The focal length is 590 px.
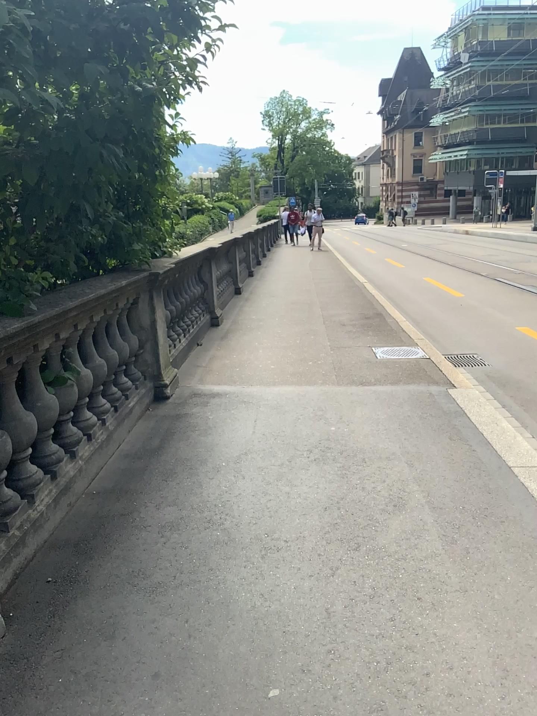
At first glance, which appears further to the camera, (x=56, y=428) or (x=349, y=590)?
(x=56, y=428)

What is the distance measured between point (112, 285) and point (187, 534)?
163 centimetres

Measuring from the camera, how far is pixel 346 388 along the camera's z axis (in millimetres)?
4906

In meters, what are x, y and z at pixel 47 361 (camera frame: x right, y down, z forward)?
(-1.13, 0.05, 3.05)

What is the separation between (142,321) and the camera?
4469 mm

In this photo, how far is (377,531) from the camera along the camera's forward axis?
2.80 metres

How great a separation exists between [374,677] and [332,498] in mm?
1226

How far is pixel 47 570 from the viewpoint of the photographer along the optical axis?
2.50 metres

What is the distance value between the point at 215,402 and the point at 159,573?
2.20 m

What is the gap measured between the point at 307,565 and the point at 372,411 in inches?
79.4

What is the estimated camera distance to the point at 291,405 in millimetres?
4547

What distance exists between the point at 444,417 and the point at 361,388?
831mm

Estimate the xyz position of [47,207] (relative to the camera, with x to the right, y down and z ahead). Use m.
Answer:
(-1.05, -0.68, 2.83)

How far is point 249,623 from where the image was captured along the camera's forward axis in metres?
2.19

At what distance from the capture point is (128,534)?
2.78 m

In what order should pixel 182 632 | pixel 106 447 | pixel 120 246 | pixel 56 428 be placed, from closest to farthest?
pixel 182 632
pixel 56 428
pixel 106 447
pixel 120 246

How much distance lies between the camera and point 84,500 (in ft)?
10.0

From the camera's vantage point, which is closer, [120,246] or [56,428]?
[56,428]

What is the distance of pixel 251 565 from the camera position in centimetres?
255

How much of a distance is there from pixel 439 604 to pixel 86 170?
2452mm

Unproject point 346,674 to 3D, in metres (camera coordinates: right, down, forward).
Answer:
(0.26, 1.06, 1.95)

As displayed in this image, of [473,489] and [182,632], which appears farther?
[473,489]

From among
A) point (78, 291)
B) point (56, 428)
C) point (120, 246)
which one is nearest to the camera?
point (56, 428)
